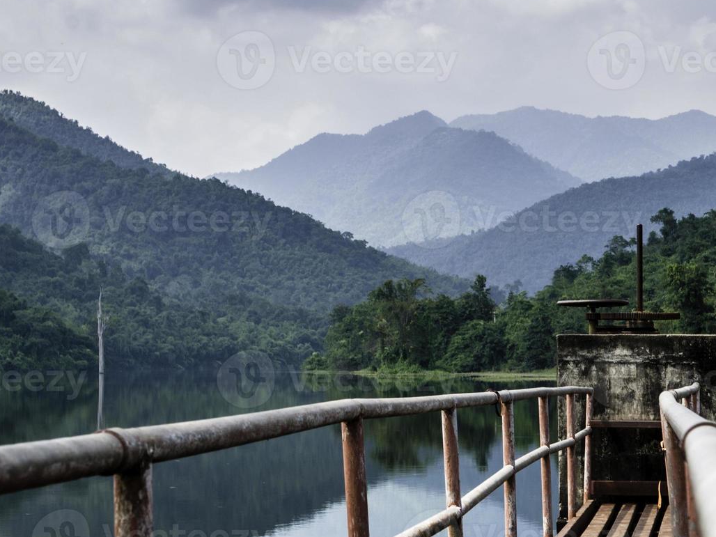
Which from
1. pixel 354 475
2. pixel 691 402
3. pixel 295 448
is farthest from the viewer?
pixel 295 448

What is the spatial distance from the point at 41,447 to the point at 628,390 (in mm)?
7065

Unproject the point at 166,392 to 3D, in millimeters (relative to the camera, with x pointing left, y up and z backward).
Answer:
(10611, -6862, -63102)

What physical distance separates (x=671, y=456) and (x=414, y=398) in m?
0.75

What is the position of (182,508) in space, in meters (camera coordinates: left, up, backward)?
(3.89, -5.33, -25.40)

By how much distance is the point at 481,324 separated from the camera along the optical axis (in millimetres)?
71051

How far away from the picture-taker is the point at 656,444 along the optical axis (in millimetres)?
7813

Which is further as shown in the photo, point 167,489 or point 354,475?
point 167,489

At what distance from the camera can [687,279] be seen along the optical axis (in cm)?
5183

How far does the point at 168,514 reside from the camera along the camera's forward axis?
24.4 m

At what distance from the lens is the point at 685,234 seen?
72.7 metres

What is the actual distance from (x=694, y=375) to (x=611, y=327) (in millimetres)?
1000

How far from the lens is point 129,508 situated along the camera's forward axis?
4.94 feet

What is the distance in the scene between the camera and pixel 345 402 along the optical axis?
247cm

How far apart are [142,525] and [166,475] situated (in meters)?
30.8

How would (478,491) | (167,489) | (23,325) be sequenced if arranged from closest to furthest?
(478,491)
(167,489)
(23,325)

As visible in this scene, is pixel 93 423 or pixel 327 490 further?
pixel 93 423

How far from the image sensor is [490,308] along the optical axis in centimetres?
7484

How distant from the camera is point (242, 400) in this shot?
182 feet

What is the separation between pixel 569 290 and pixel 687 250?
8269 mm

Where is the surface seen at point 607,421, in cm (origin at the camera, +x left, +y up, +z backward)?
(-169, -104, -791)

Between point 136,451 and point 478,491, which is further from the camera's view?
point 478,491

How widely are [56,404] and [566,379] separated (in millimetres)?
47030
